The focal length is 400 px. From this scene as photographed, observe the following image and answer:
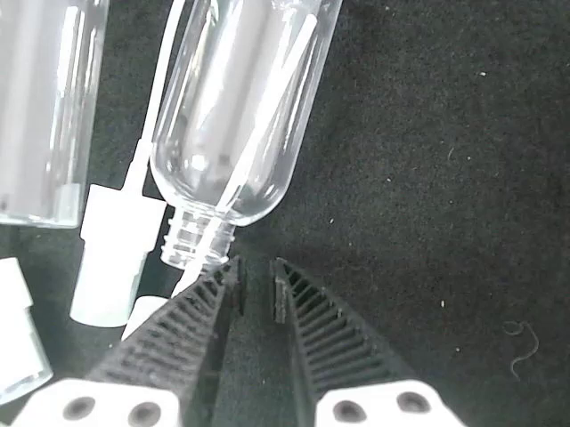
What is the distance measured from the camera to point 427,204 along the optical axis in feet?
0.44

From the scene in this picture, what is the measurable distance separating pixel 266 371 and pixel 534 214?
10.1 centimetres

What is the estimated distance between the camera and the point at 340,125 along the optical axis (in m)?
0.14

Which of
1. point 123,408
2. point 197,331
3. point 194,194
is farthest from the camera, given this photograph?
point 194,194

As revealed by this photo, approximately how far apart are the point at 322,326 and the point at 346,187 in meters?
0.05

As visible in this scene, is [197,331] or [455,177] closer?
[197,331]

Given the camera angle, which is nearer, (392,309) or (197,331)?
(197,331)

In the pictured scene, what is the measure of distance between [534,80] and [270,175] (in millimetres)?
94

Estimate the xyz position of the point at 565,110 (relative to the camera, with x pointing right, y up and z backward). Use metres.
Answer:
(0.095, 0.033, -0.135)

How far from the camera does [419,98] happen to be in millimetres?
137

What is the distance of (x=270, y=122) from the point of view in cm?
12.8

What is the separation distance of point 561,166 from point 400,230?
57 mm

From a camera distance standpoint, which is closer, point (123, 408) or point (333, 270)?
point (123, 408)

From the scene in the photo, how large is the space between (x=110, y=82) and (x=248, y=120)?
0.178 feet

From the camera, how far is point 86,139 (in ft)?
0.46

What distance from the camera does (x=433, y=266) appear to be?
5.23 inches

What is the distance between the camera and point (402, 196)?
0.443ft

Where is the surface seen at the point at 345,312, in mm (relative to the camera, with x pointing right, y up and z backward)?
(16, -26, -102)

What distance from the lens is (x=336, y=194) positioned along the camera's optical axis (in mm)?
136

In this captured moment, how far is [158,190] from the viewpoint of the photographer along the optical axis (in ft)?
0.46

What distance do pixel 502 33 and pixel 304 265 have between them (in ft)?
0.34

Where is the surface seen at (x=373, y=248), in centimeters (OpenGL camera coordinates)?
(3.1, -1.3, -13.4)

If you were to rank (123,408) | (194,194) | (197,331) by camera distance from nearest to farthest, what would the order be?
(123,408), (197,331), (194,194)
